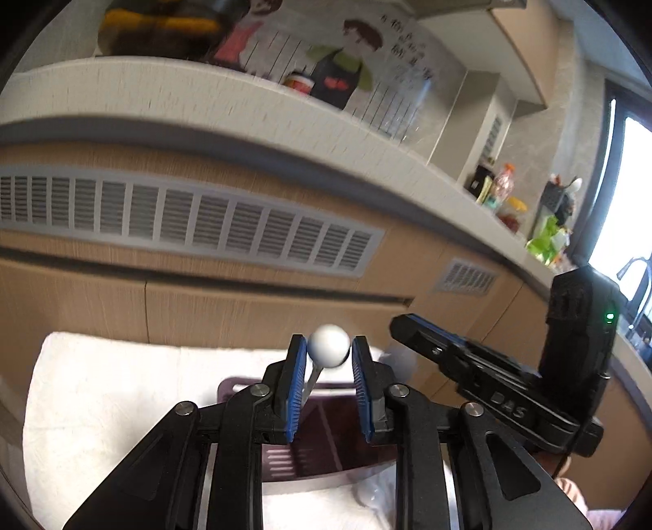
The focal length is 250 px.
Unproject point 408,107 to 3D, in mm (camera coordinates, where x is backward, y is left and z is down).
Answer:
(-774, -315, -653)

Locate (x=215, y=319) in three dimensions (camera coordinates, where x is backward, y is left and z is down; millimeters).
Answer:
(-304, 146, 58)

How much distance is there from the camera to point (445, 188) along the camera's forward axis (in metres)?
0.297

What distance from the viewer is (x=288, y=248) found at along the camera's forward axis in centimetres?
28.9

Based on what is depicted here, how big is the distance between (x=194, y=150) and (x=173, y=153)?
0.021 m

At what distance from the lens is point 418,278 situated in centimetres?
42.4

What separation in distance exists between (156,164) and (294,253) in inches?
7.34

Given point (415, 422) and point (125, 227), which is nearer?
point (415, 422)

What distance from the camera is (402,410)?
0.069 meters

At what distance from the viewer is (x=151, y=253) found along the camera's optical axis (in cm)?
21.9

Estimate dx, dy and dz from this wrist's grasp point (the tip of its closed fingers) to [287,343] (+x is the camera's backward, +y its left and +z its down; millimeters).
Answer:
(-252, 62, 72)

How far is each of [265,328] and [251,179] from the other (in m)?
0.209

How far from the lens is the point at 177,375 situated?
0.258 meters

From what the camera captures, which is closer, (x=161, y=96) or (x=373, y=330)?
(x=161, y=96)

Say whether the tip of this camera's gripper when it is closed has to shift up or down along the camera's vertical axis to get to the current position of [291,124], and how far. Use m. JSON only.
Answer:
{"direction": "up", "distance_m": 0.166}

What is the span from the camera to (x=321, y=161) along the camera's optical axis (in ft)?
0.723

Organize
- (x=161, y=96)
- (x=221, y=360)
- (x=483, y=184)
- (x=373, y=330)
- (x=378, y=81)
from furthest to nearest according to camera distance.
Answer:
1. (x=483, y=184)
2. (x=378, y=81)
3. (x=373, y=330)
4. (x=221, y=360)
5. (x=161, y=96)

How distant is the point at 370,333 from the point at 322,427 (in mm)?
273

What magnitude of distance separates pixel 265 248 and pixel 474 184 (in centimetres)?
86.9

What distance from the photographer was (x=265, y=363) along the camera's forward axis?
0.350 meters

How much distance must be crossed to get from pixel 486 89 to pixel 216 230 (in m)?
1.151

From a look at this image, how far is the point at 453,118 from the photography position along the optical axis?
0.829 meters

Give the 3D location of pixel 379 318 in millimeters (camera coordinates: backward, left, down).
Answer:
(-442, -96, 76)

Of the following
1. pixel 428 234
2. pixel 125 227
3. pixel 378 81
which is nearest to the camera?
pixel 125 227

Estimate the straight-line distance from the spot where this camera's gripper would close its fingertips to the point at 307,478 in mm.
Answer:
111

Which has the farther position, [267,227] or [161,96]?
[267,227]

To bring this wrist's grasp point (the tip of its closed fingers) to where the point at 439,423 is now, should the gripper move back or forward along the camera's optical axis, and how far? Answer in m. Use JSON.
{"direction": "back", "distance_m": 0.065}
